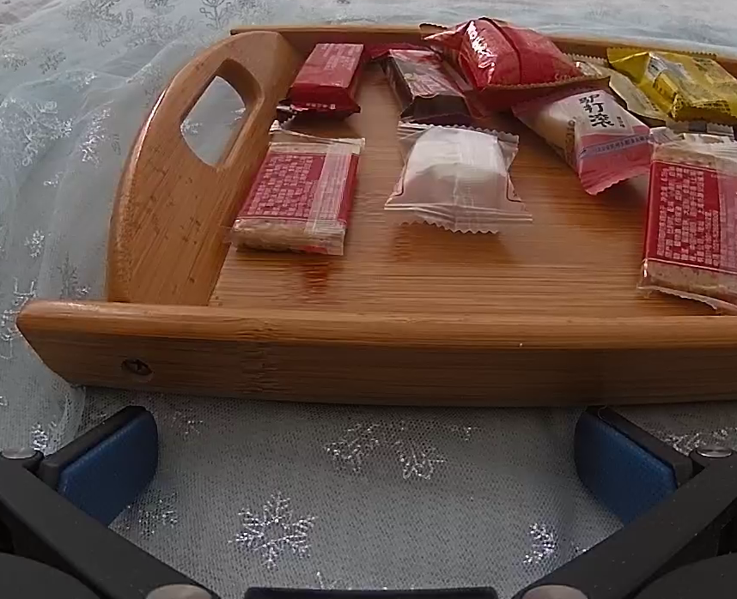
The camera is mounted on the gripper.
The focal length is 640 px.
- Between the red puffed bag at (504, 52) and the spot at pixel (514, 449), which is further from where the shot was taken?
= red puffed bag at (504, 52)
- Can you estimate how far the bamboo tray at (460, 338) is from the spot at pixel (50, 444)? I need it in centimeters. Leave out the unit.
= 10.3
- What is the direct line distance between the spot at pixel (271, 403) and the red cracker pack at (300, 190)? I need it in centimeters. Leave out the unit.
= 8.6
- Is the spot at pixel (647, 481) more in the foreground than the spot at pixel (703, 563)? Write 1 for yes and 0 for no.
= 0
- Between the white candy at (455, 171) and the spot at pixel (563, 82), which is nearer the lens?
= white candy at (455, 171)
